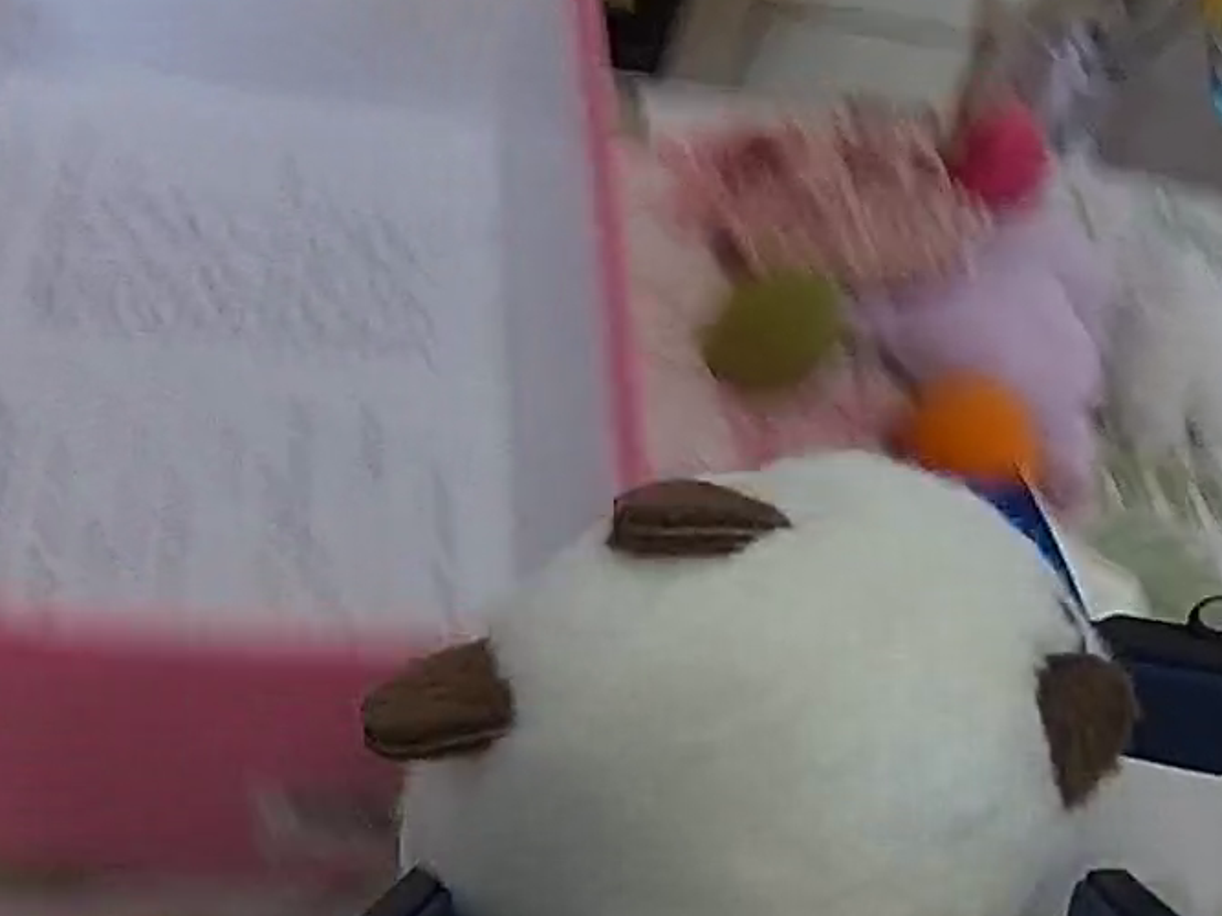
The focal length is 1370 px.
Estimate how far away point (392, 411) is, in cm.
37.7
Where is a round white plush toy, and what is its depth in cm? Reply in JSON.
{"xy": [750, 779], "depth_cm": 14.1}
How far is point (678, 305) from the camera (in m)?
0.445
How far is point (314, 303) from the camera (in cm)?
38.9
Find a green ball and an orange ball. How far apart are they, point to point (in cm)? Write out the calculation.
Green ball: at (781, 325), depth ≈ 41.1 cm
Orange ball: at (964, 424), depth ≈ 41.0 cm
Gap across the image ≈ 6.3 cm
Depth gap = 41.1 - 41.0 = 0.1 cm
Total distance = sqrt(gap across the image^2 + depth gap^2) = sqrt(6.3^2 + 0.1^2) = 6.3 cm
